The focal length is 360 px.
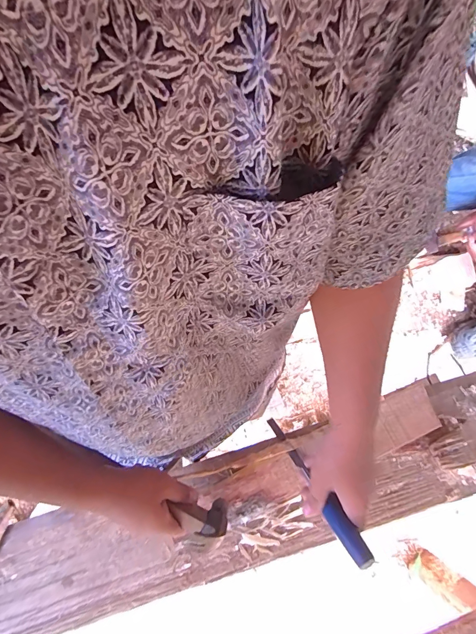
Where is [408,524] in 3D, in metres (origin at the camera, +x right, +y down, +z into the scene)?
(0.638, 0.777, 1.332)

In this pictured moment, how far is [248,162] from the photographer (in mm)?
159

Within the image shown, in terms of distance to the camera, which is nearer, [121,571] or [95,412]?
[95,412]

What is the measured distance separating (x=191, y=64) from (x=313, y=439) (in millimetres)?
490

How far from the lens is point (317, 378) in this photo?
1264 mm

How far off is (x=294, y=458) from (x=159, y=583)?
25.8cm

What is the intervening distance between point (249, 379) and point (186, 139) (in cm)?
26.7

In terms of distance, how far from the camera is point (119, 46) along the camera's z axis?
119 mm

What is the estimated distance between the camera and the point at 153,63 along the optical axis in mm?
124

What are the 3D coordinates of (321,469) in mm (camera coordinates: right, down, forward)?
(101, 184, 430)

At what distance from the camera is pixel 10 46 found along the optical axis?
0.113 meters

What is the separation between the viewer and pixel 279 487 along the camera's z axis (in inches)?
19.77

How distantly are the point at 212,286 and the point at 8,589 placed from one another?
588mm

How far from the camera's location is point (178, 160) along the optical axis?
0.151 metres

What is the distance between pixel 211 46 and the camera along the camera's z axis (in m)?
0.124

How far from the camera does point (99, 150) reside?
13.2 cm

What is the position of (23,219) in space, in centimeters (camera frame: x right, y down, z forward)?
(-9.1, -4.1, 15.0)

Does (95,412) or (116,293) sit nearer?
(116,293)

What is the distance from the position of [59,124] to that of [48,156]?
1.9 centimetres

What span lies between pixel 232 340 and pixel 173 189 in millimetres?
162

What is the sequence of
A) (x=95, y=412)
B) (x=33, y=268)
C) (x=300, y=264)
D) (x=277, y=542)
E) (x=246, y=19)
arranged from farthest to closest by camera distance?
(x=277, y=542) > (x=95, y=412) > (x=300, y=264) > (x=33, y=268) > (x=246, y=19)

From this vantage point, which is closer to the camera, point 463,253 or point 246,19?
point 246,19

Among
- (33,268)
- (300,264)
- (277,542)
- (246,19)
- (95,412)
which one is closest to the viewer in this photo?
(246,19)
